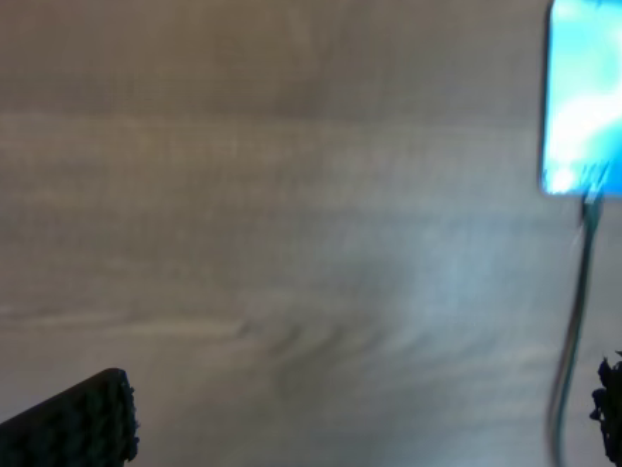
The z-distance from the camera to pixel (10,366) is 385 millimeters.
The distance between the lens and pixel (93,239) is 388 millimeters.
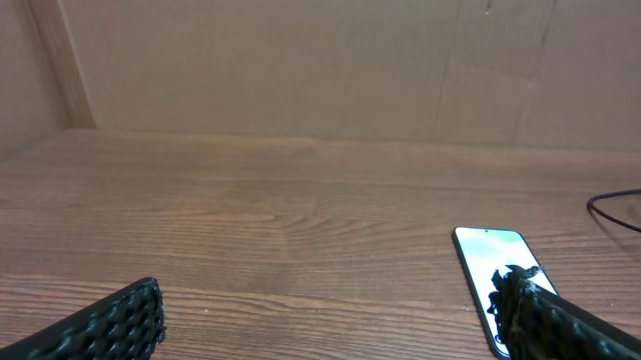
The z-distance from the camera to pixel (244,54) is 559 millimeters.
The distance between the lens and pixel (229,289) is 308 millimeters.
